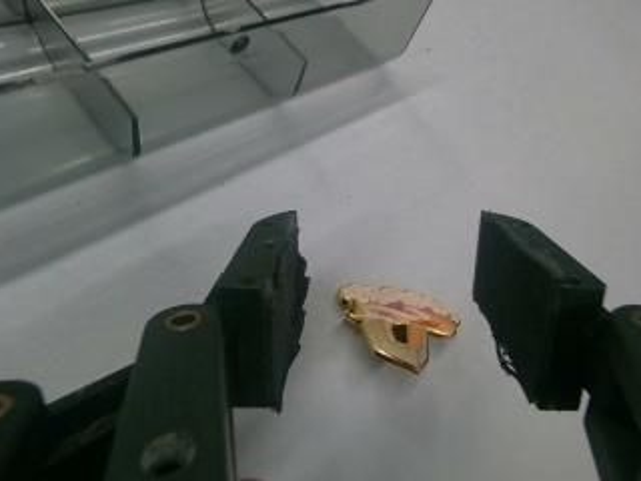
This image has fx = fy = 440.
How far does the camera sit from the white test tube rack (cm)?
This photo doesn't show any white test tube rack.
Please report the distance between the lens and the point at column 441, row 447. [cm]
12 centimetres
i need the depth for the small gold enamel pin
[cm]
12 centimetres
i need the depth for the point at column 107, row 137
[cm]
12 centimetres
